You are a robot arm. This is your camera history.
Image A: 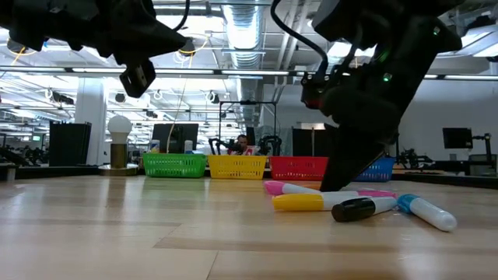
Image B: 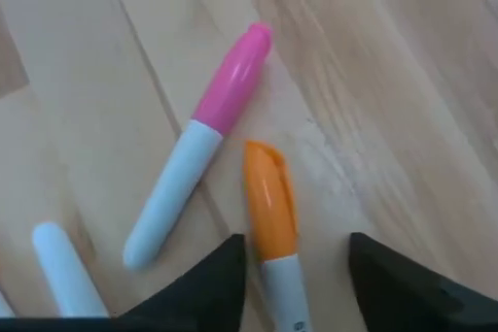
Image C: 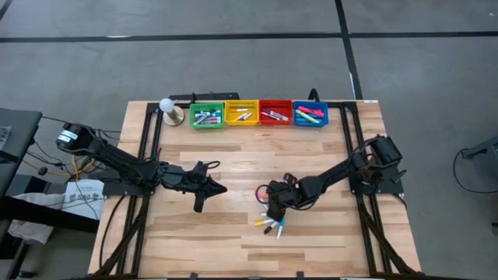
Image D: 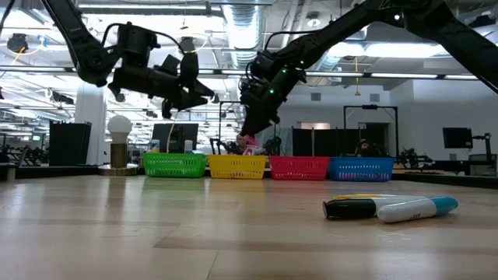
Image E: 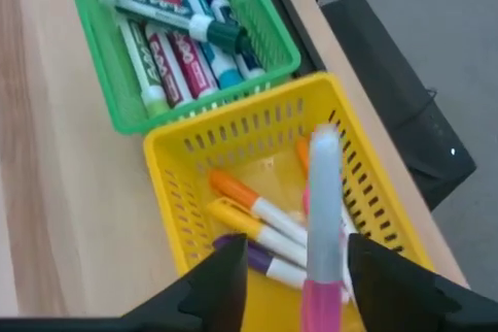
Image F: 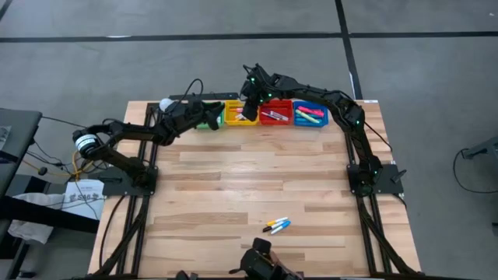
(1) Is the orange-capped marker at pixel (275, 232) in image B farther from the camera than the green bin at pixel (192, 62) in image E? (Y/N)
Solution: N
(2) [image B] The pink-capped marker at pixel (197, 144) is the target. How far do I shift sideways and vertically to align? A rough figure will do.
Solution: Left 3 centimetres; up 3 centimetres
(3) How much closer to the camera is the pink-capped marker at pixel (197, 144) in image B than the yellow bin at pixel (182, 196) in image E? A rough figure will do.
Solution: 10 centimetres
